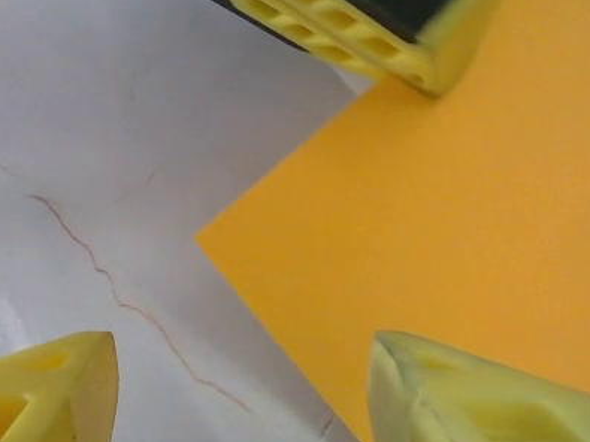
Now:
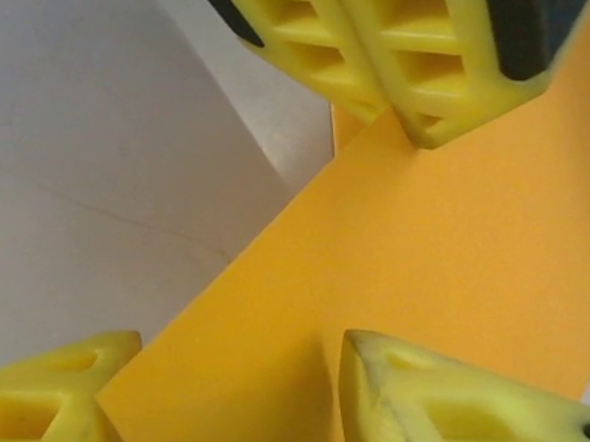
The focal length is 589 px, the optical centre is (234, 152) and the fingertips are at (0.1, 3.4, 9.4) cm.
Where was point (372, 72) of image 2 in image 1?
[361, 55]
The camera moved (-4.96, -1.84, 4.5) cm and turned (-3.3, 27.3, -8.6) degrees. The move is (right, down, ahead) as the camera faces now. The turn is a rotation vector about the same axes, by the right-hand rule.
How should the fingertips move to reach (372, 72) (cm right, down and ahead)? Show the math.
Same point in image 1: (361, 55)
Lens distortion: small
Corrected for the turn = (361, 55) rotated by (3.3, -27.3, 8.6) degrees = (92, 17)
Shift in x = 92 − 372 = -280 px
Pixels from centre = 92 − 234 = -142 px
Depth = (focal length × move right − pixels from centre × move ahead) ÷ shift = (589 × (-4.96) − (-142) × 4.5) ÷ (-280) = (-2921.44 − (-639)) ÷ (-280) = -2282.44 ÷ (-280) = 8.2 cm
Right of the camera = (x − centre x) × depth ÷ focal length = (372 − 234) × 8.2 ÷ 589 = 1.9 cm
Down from the camera = (y − centre y) × depth ÷ focal length = (72 − 152) × 8.2 ÷ 589 = -1.1 cm
From the fingertips = (right, down, depth) − fingertips = (1.9, -1.1, 8.2) − (0.1, 3.4, 9.4) = (1.8, -4.5, -1.2) cm
Would closing now pinch that exact spot? no
